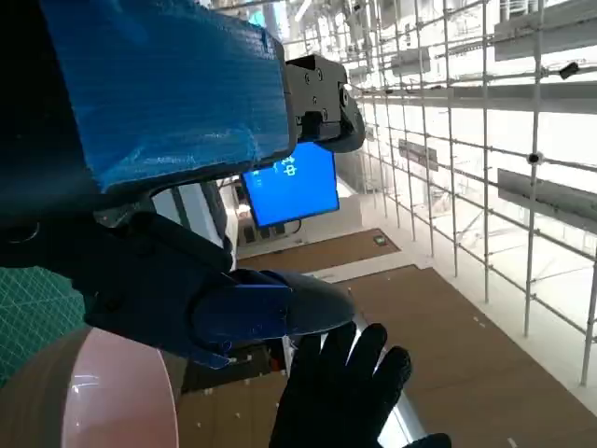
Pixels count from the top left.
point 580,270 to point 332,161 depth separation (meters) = 1.24
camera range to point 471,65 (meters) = 3.15
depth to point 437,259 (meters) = 4.08
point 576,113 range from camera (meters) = 2.23
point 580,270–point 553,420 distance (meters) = 1.13
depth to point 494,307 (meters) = 3.22
